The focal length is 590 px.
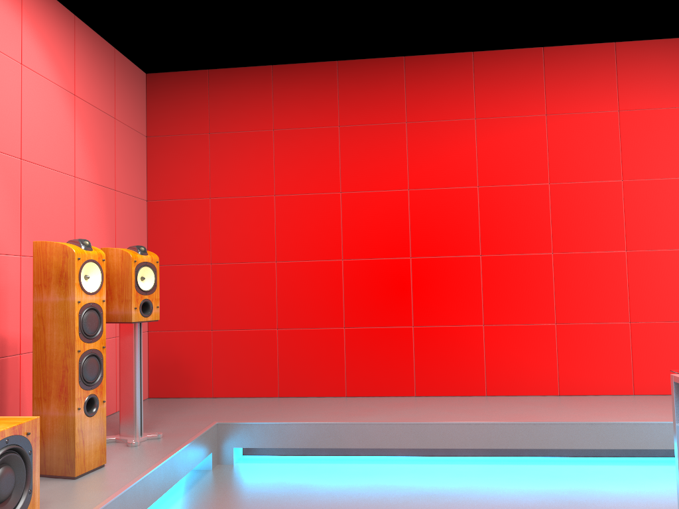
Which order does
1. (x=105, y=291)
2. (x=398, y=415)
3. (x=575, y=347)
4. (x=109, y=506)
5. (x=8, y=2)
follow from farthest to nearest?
(x=575, y=347)
(x=398, y=415)
(x=8, y=2)
(x=105, y=291)
(x=109, y=506)

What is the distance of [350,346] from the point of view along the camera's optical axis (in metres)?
4.29

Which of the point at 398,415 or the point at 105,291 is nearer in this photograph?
the point at 105,291

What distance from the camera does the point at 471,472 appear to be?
10.8 ft

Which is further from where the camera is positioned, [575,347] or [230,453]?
[575,347]

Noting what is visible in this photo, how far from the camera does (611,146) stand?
164 inches

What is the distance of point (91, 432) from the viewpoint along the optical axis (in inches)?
104

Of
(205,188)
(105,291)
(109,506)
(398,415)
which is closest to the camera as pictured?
(109,506)

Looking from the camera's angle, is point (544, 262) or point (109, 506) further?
point (544, 262)

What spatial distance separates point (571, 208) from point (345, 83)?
6.15 feet

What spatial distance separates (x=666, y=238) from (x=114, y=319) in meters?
3.64

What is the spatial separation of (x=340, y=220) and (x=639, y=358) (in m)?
2.31

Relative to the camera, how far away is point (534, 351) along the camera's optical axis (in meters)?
4.15

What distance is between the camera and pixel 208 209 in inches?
176

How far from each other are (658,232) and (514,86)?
4.73 feet

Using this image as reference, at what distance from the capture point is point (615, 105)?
4.18 m

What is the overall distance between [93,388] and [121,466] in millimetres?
390

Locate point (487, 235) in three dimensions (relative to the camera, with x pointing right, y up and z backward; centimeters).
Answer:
(106, 14, -423)

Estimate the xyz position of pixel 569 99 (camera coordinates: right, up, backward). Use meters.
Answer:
(1.65, 1.11, -4.22)

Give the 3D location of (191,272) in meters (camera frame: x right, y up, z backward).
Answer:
(-1.12, -0.14, -4.45)

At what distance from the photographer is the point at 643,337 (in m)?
4.08

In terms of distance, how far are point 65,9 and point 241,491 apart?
2.94m

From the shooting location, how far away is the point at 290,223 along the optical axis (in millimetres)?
4389
